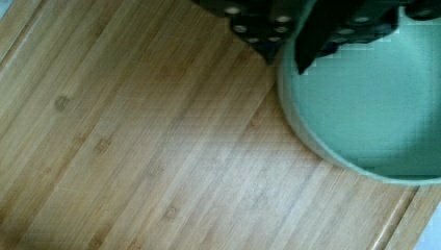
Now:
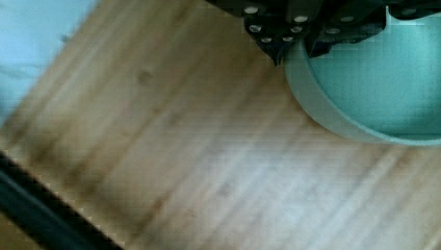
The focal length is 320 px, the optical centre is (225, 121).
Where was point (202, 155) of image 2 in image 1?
[139, 180]
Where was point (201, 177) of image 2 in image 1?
[142, 204]
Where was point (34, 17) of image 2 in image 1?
out of view
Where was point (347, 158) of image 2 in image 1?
[293, 159]
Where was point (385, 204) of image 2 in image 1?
[335, 200]
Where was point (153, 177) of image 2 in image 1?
[87, 213]
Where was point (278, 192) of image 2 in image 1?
[227, 206]
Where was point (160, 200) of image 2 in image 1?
[99, 237]
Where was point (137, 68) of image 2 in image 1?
[51, 93]
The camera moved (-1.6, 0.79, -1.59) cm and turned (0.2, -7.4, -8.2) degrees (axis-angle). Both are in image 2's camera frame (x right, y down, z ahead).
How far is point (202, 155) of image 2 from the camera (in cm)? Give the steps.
In image 1: (139, 180)
Lens distortion: small
Corrected for the turn = (139, 180) rotated by (-0.2, 7.4, 8.2) degrees = (175, 170)
Disparity in x = 175 - 202 = -27 px
Pixels from centre = 175 - 225 = -50 px
Depth = (focal length * move right - pixels from centre * move ahead) / disparity = (320 * (-1.6) - (-50) * (-1.59)) / (-27) = (-512 - 79.5) / (-27) = -591.5 / (-27) = 21.9 cm
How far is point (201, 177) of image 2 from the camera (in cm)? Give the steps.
In image 1: (142, 204)
Lens distortion: small
Corrected for the turn = (142, 204) rotated by (-0.2, 7.4, 8.2) degrees = (174, 194)
Disparity in x = 174 - 201 = -27 px
Pixels from centre = 174 - 225 = -51 px
Depth = (focal length * move right - pixels from centre * move ahead) / disparity = (320 * (-1.6) - (-51) * (-1.59)) / (-27) = (-512 - 81.09) / (-27) = -593.09 / (-27) = 22.0 cm
